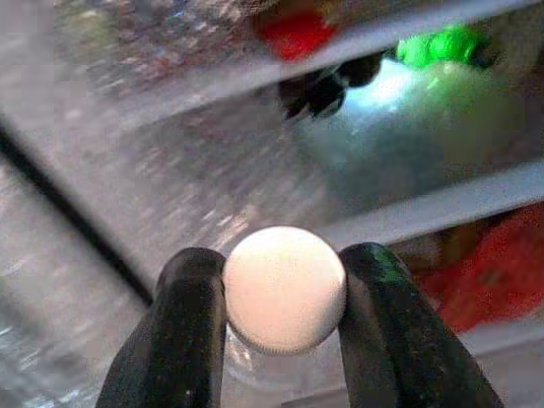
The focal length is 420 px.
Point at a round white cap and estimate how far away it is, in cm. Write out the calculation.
Pixel: (284, 292)
Opposite edges: (284, 226), (284, 353)
Apparent size = 353 − 226 = 127 px
True size ≈ 2.9 cm
Depth = focal length × true size / apparent size = 420 × 2.9 / 127 = 9.6 cm
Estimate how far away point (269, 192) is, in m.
0.247
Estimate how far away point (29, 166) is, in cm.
14.8
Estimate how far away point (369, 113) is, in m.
0.510
